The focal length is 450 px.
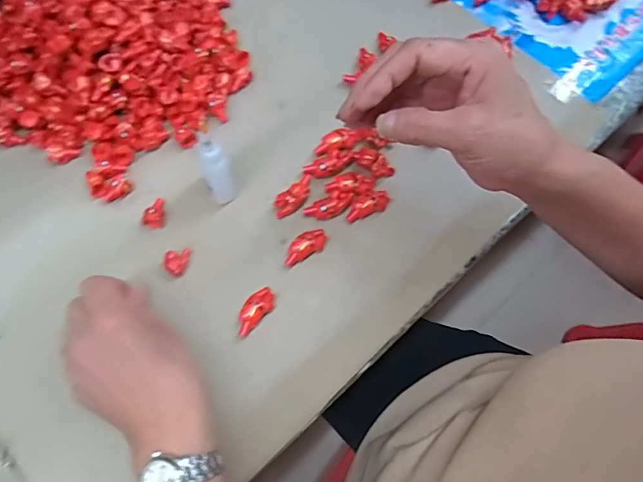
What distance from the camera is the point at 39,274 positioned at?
34.9 cm

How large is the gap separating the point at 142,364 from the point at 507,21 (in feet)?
1.507

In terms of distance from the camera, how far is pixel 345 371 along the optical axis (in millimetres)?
350

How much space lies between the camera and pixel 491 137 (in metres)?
0.270

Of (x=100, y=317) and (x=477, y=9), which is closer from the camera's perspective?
(x=100, y=317)

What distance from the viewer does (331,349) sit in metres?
0.354

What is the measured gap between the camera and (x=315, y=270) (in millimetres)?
370

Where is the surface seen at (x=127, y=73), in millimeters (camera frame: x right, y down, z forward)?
(-169, -144, 387)

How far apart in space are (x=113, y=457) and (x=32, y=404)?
71 mm

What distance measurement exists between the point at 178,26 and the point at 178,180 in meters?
0.142

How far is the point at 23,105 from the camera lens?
0.381m

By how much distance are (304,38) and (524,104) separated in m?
0.317

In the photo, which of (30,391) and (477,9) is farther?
(477,9)

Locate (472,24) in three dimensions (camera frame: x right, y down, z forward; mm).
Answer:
(147, -213, 474)

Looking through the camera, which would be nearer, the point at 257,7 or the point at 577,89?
the point at 577,89

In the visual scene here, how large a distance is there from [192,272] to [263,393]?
0.112 meters

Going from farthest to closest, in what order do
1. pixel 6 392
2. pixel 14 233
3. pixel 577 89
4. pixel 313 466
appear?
pixel 313 466 > pixel 577 89 > pixel 14 233 > pixel 6 392

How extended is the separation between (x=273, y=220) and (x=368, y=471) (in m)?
0.229

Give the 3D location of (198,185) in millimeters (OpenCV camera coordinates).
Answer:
(-106, -47, 384)

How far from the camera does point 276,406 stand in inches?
13.06

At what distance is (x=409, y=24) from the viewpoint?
492 millimetres

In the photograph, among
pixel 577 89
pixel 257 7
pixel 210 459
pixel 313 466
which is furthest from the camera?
pixel 313 466

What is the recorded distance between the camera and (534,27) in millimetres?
474
